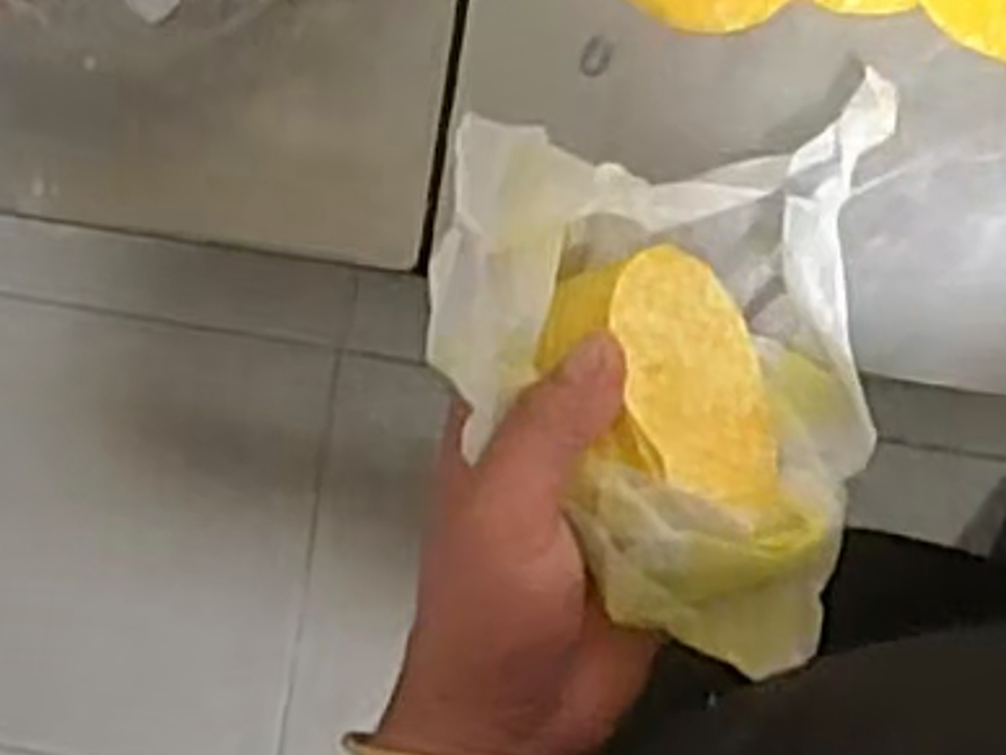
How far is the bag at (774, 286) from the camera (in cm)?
47.8
